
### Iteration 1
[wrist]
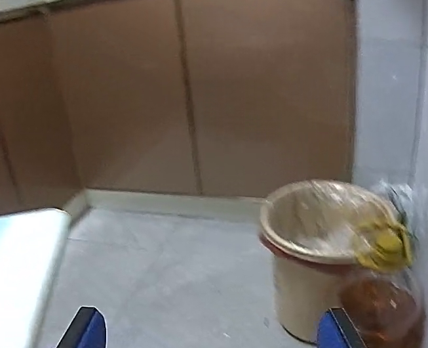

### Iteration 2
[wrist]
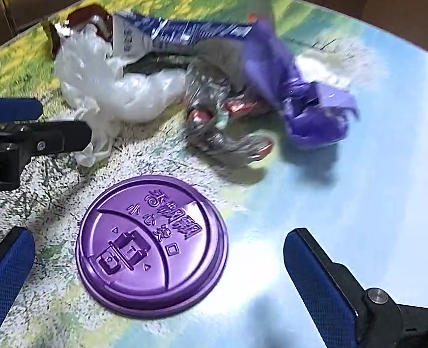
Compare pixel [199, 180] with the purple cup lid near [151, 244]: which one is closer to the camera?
The purple cup lid near [151, 244] is closest.

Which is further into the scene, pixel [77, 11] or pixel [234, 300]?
That's pixel [77, 11].

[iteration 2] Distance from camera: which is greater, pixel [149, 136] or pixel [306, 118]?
Pixel [149, 136] is the more distant one.

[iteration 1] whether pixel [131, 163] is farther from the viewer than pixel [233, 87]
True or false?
True.

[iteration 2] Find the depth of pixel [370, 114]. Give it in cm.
24 centimetres or so.

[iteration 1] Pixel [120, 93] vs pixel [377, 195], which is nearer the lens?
Should be pixel [377, 195].

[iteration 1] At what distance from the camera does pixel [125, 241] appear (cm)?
Depth: 125 centimetres.

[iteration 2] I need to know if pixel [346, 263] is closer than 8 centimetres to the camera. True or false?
False.

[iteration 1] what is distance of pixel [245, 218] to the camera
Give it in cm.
Somewhere near 126 centimetres.

